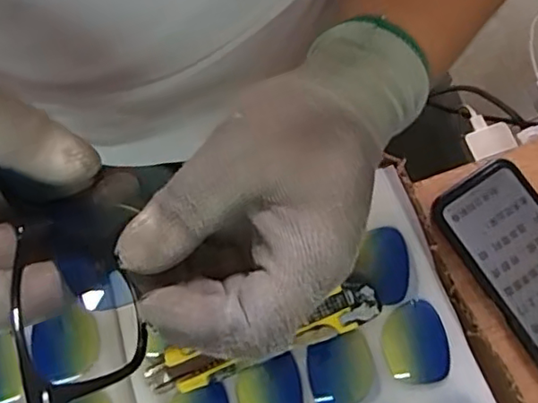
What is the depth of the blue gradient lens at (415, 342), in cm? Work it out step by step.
Opposite edges: (415, 299), (415, 384)
Real span ≈ 5.6 cm
Span in the image = 384 − 299 = 85 px
Focal length ≈ 580 px
Depth = focal length × real span ÷ span in the image = 580 × 5.6 ÷ 85 = 38.2 cm
